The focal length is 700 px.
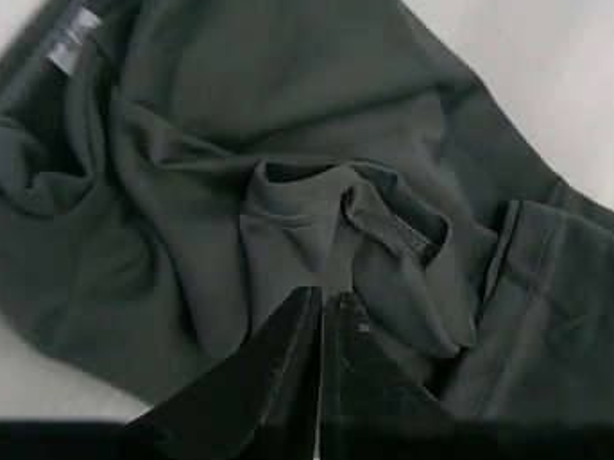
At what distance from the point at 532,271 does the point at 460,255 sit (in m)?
0.03

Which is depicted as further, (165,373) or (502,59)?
(502,59)

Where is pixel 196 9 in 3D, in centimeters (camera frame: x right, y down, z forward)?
(-3.5, -7.0, 22.4)

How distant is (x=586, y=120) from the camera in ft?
1.22

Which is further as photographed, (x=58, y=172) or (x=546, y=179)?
(x=546, y=179)

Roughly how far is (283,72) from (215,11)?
3.1 centimetres

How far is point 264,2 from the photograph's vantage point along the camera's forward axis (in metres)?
0.24

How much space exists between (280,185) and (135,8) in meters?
0.07

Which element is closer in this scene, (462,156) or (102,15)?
(102,15)

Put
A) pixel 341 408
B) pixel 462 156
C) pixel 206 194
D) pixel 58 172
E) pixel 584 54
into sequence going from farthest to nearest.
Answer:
pixel 584 54
pixel 462 156
pixel 206 194
pixel 58 172
pixel 341 408

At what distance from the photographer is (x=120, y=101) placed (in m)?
0.21

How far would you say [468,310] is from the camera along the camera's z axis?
294 mm

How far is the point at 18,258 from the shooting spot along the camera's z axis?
0.658 feet

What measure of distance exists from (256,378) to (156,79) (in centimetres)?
14.3

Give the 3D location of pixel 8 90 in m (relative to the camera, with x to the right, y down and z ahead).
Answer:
(-0.084, -0.040, 0.202)

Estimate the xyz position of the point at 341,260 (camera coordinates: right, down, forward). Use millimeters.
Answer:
(13, 11, 258)

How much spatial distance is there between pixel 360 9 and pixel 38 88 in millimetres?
120

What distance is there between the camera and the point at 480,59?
0.32 m

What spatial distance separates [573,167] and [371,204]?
16.2 centimetres

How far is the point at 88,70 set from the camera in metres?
0.21

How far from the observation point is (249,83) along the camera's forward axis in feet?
0.78

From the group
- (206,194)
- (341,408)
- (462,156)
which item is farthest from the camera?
(462,156)

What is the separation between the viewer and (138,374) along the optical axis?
225 mm
